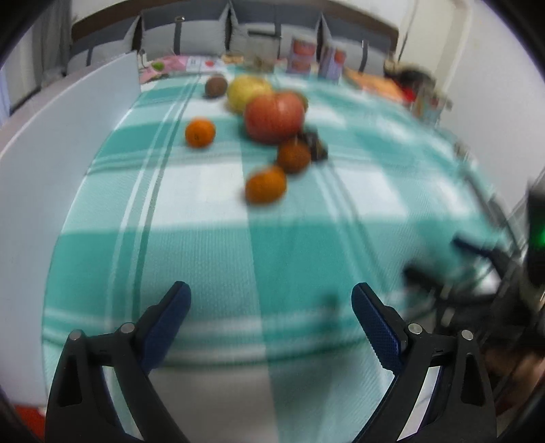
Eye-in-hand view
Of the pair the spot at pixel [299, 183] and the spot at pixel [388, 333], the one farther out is the spot at pixel [299, 183].
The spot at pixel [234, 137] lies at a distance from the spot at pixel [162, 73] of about 35.9 centimetres.
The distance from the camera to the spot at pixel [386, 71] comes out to 101.9 centimetres.
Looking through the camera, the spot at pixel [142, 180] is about 16.9 centimetres away.
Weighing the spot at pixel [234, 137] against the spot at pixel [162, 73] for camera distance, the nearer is the spot at pixel [234, 137].
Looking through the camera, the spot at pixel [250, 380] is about 9.4 centimetres away.
